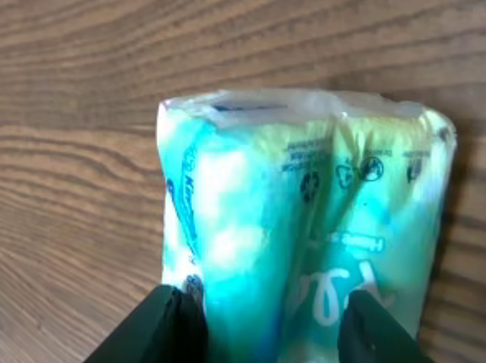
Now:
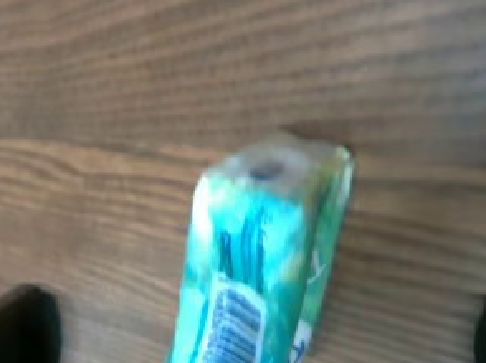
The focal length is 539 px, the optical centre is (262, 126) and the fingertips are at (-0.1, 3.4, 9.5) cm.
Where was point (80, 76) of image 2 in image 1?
[143, 52]
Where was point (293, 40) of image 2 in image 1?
out of view
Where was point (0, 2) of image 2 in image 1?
out of view
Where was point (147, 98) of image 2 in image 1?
[213, 70]
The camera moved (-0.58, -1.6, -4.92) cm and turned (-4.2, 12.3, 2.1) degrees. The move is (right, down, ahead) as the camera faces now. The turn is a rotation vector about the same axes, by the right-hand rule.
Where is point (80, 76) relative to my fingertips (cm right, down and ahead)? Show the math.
Match in image 1: (143, 52)
Lens distortion: small
Without the rotation = (143, 52) rotated by (4.2, -12.3, -2.1) degrees = (7, 11)
Disparity in x = 7 − 80 = -73 px
Pixels from centre = 7 − 262 = -255 px
Depth = (focal length × move right − pixels from centre × move ahead) ÷ disparity = (539 × (-0.58) − (-255) × (-4.92)) ÷ (-73) = (-312.62 − 1254.6) ÷ (-73) = -1567.22 ÷ (-73) = 21.5 cm
Right of the camera = (x − centre x) × depth ÷ focal length = (80 − 262) × 21.5 ÷ 539 = -7.3 cm
Down from the camera = (y − centre y) × depth ÷ focal length = (76 − 126) × 21.5 ÷ 539 = -2.0 cm
From the fingertips = (right, down, depth) − fingertips = (-7.3, -2.0, 21.5) − (-0.1, 3.4, 9.5) = (-7.2, -5.4, 12.0) cm
Is that point where the fingertips would close? no
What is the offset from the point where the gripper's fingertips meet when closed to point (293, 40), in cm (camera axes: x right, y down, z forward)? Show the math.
Match in image 1: out of view, so can't triangulate
Estimated depth ≈ 16.4 cm
Right of the camera = (x − centre x) × depth ÷ focal length = (293 − 262) × 16.4 ÷ 539 = 0.9 cm
Down from the camera = (y − centre y) × depth ÷ focal length = (40 − 126) × 16.4 ÷ 539 = -2.6 cm
From the fingertips = (right, down, depth) − fingertips = (0.9, -2.6, 16.4) − (-0.1, 3.4, 9.5) = (1.0, -6.0, 6.9) cm
Is that point where the fingertips would close? no
